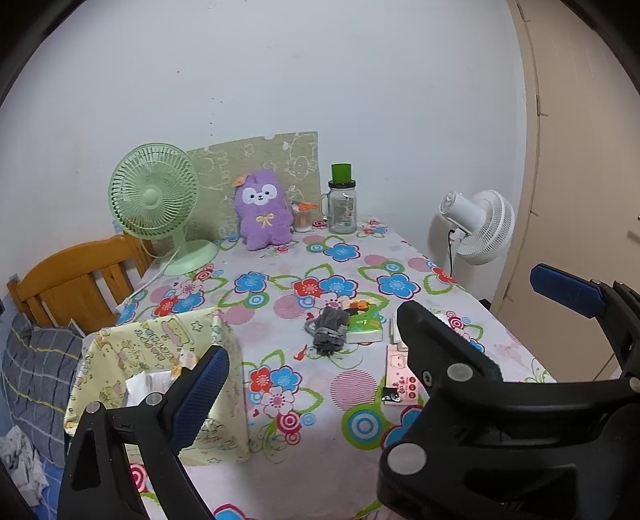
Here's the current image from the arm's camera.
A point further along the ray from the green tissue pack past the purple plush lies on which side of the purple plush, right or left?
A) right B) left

B)

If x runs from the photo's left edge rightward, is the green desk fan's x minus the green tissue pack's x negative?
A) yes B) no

A)

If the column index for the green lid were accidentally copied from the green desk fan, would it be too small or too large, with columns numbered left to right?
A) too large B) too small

B)

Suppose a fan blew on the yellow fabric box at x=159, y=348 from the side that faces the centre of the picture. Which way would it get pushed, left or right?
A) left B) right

A)

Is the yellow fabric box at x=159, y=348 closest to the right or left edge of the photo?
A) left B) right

A)

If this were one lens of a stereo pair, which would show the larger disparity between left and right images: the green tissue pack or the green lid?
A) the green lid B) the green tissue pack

B)

